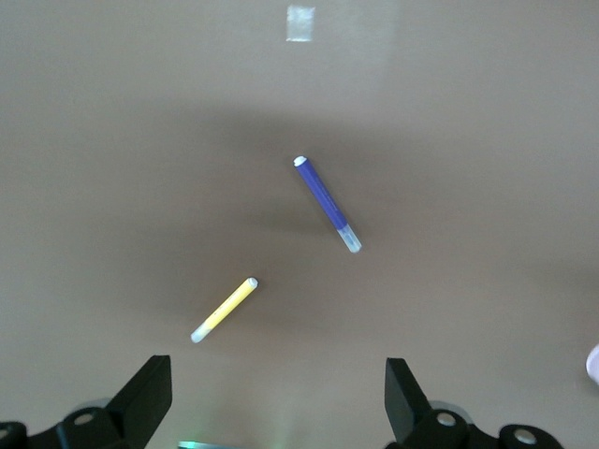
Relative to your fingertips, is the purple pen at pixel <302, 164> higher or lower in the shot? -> In the shot, the purple pen at pixel <302, 164> appears higher than the fingertips.
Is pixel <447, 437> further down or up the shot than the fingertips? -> In the shot, pixel <447, 437> appears further down.
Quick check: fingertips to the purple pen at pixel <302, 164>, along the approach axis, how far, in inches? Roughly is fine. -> The purple pen at pixel <302, 164>: 10in.
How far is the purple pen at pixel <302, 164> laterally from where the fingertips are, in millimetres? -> About 10mm right, I think.
